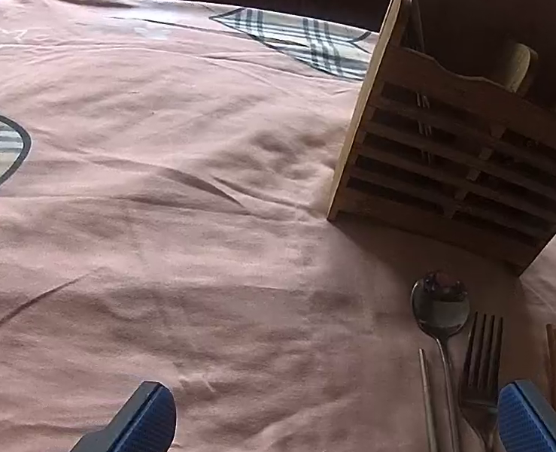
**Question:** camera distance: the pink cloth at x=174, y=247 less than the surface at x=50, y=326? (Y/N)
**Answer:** N

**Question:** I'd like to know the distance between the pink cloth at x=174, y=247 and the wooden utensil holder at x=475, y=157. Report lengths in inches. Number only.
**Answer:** 6.6

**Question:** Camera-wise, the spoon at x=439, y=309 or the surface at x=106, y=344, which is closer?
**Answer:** surface at x=106, y=344

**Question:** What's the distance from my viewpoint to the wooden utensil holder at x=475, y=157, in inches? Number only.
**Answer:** 9.2

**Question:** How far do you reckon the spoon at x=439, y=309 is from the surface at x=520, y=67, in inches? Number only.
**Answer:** 5.3

